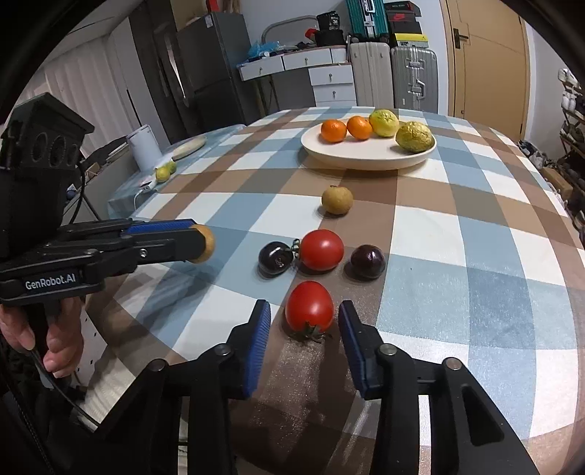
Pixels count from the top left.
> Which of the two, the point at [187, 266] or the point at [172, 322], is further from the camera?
point at [187, 266]
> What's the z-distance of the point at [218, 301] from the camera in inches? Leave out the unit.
6.6
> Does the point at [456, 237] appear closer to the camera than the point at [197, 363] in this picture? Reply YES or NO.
NO
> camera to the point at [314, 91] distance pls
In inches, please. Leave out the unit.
60.1
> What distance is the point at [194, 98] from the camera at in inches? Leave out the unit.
73.1
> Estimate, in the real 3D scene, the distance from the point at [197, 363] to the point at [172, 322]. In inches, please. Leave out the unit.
4.7
